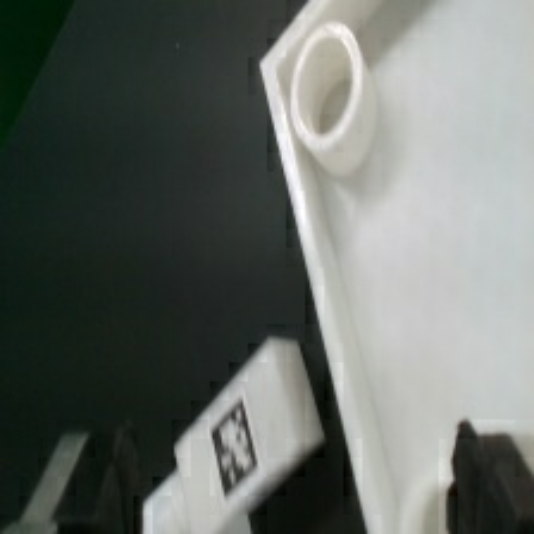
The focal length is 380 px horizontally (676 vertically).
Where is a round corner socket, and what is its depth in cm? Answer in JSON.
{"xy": [332, 91], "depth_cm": 18.9}
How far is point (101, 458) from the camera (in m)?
0.075
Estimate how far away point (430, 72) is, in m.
0.168
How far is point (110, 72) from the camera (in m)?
0.292
